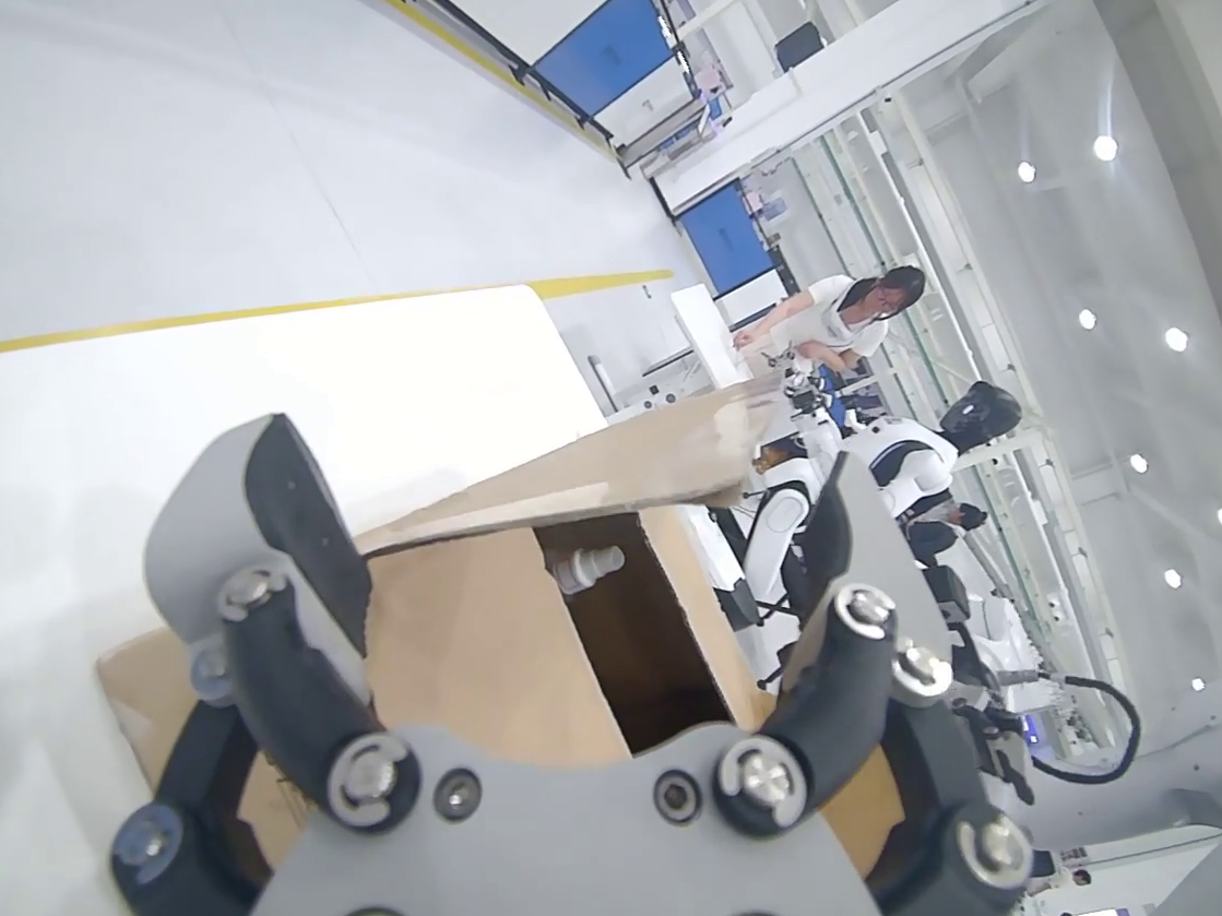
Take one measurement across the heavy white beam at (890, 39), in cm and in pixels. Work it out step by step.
Real size ~ 59.5 cm
Edges: (875, 16), (915, 77)
Size in the image = sqrt((915 - 875)**2 + (77 - 16)**2) = 73 px
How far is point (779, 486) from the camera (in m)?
2.058
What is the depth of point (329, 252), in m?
1.367
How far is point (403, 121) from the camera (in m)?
1.993
